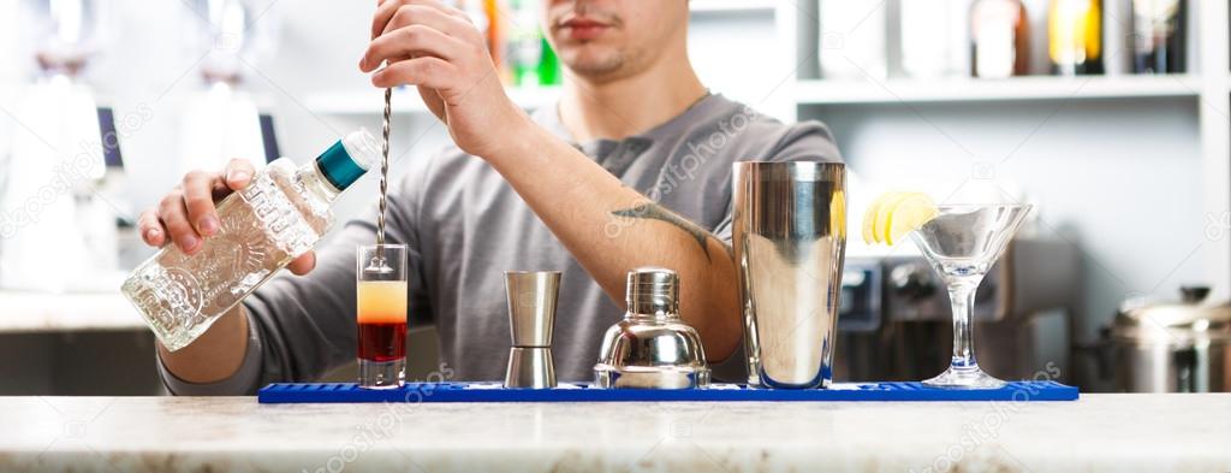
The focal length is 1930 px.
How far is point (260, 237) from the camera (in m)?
1.487
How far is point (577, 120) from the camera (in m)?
2.212
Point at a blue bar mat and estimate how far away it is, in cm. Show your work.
Pixel: (707, 392)
Opposite edges: (257, 392), (1076, 392)
Size in pixels = 1076 - 257 = 819 px
Physical size ≈ 60.0 cm
Distance from the camera = focal length × physical size / size in pixels = 1930 × 60.0 / 819 = 141.4 cm
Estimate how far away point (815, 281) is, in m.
1.432
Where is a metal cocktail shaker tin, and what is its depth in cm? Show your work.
Pixel: (790, 267)
Opposite edges: (788, 164), (790, 385)
Size in pixels = √((790 - 788)² + (385 - 164)²) = 221 px
Physical size ≈ 16.5 cm
Distance from the camera = focal length × physical size / size in pixels = 1930 × 16.5 / 221 = 144.1 cm
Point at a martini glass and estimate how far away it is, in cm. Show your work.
Pixel: (963, 273)
Opposite edges: (958, 386), (973, 205)
Size in pixels = √((973 - 958)² + (386 - 205)²) = 182 px
Physical size ≈ 14.0 cm
Distance from the camera = focal length × physical size / size in pixels = 1930 × 14.0 / 182 = 148.5 cm
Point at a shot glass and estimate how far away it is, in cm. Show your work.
Pixel: (381, 315)
Opposite edges: (380, 246), (381, 388)
Size in pixels = √((381 - 380)² + (388 - 246)²) = 142 px
Physical size ≈ 10.8 cm
Distance from the camera = focal length × physical size / size in pixels = 1930 × 10.8 / 142 = 146.8 cm
